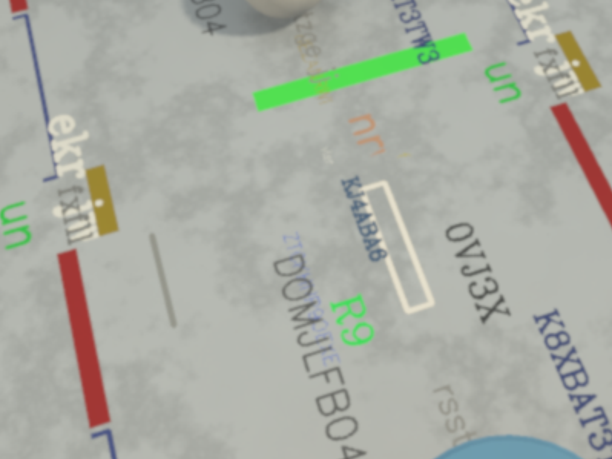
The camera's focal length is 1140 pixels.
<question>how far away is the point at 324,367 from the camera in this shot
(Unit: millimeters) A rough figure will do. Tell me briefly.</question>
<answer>Roughly 403 millimetres from the viewpoint.</answer>
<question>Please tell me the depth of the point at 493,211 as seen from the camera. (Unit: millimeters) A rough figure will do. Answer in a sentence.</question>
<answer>The point at 493,211 sits about 428 millimetres away.</answer>
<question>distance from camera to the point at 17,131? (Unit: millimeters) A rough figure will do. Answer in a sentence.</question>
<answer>The camera is 471 millimetres from the point at 17,131.</answer>
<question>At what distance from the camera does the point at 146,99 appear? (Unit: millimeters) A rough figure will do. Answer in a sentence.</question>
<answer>That's 473 millimetres.</answer>
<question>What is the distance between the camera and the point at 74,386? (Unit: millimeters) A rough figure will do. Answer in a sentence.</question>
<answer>That's 410 millimetres.</answer>
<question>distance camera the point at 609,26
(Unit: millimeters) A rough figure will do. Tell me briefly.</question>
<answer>Roughly 467 millimetres.</answer>
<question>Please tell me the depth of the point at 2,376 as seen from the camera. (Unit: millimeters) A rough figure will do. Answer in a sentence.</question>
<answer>The camera is 415 millimetres from the point at 2,376.</answer>
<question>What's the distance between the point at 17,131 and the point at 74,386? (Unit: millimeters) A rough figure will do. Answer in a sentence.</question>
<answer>The distance is about 117 millimetres.</answer>
